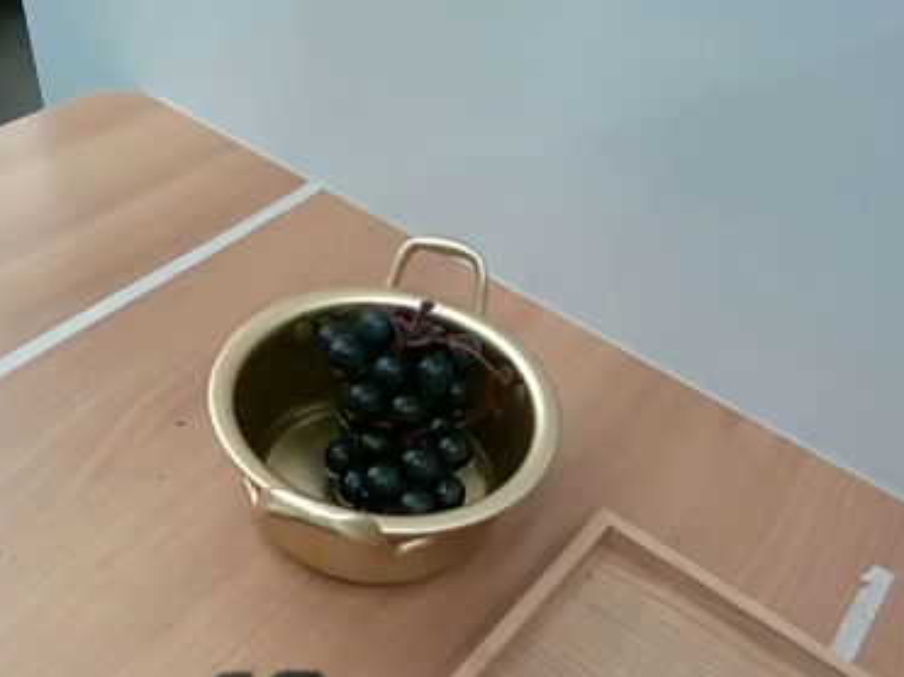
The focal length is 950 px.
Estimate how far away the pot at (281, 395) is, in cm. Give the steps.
True span ≈ 15.7 cm
Edge pixels: (326, 293), (457, 563)
Apparent span = √((457 - 326)² + (563 - 293)²) = 300 px
Distance = focal length · true span / apparent span = 950 · 15.7 / 300 = 49.7 cm
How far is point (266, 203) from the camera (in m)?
0.677
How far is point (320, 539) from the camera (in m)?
0.420
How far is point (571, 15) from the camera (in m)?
0.500
